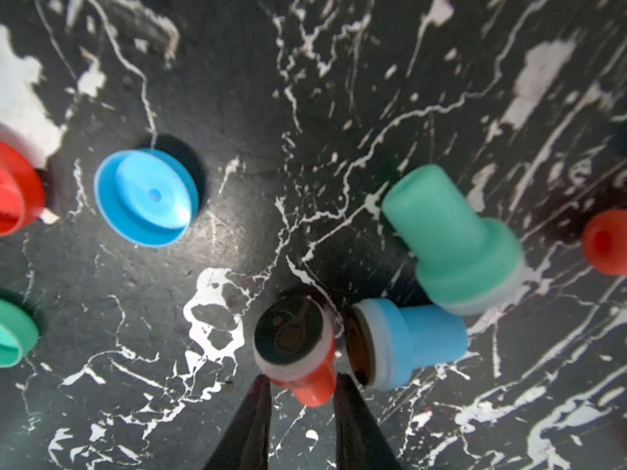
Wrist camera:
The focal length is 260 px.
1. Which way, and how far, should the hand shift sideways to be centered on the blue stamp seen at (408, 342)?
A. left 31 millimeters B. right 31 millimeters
B. right 31 millimeters
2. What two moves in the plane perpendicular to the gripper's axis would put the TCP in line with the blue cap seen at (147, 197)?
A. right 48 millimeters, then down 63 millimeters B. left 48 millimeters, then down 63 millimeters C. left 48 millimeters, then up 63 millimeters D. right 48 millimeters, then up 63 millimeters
C. left 48 millimeters, then up 63 millimeters
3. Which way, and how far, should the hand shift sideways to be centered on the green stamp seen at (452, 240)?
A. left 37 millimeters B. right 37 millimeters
B. right 37 millimeters
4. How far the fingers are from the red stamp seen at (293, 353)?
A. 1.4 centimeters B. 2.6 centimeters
B. 2.6 centimeters
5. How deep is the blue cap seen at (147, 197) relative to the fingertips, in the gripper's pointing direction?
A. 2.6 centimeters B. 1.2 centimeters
B. 1.2 centimeters
